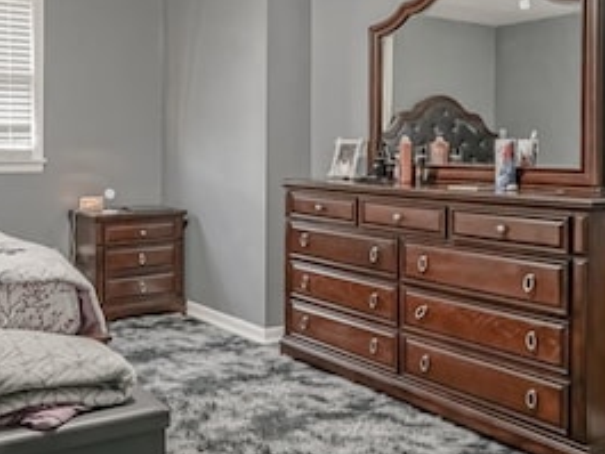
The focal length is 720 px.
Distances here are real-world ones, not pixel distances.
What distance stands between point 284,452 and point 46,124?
104 inches

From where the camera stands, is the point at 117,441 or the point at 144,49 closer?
the point at 117,441

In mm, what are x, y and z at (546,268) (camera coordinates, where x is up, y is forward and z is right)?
(-124, 2641, 798)

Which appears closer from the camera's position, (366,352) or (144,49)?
(366,352)

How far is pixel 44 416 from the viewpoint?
177 centimetres

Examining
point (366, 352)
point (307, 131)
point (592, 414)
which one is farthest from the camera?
point (307, 131)

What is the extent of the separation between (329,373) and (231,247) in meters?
1.07

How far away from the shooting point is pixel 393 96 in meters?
3.64

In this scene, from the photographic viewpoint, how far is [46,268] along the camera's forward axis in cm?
217

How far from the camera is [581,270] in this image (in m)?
2.56

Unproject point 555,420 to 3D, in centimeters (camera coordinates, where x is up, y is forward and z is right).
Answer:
(-63, 267, 81)

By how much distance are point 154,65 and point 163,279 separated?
1.46 metres

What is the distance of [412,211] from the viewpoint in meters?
3.09

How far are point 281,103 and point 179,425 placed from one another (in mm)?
1919

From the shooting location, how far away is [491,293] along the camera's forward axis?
2833mm

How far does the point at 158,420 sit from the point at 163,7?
11.4ft

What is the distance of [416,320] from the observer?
312cm

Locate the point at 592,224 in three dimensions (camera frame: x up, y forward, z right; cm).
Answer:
(2, 254, 91)

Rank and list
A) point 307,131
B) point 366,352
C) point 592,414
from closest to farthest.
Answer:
point 592,414 < point 366,352 < point 307,131

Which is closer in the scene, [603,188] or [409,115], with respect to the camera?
[603,188]

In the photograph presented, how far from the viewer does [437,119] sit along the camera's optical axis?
3462mm

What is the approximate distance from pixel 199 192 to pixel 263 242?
69cm

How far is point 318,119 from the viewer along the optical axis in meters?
4.09
